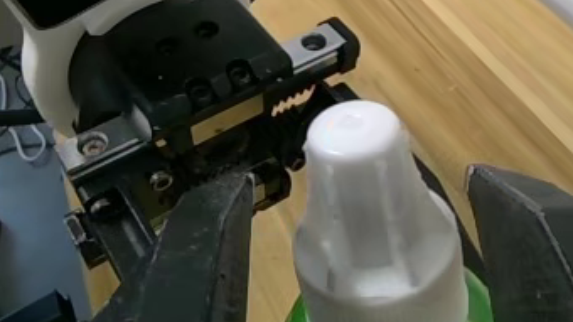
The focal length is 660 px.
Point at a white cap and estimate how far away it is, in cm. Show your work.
Pixel: (380, 268)
Endpoints: (294, 253), (455, 223)
Span in pixels = √((455 − 294)² + (253 − 223)²) = 164 px
Physical span ≈ 2.5 cm
Depth = focal length × physical span ÷ span in pixels = 660 × 2.5 ÷ 164 = 10.1 cm
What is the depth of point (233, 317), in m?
0.08
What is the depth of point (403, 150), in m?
0.09
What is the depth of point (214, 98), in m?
0.14
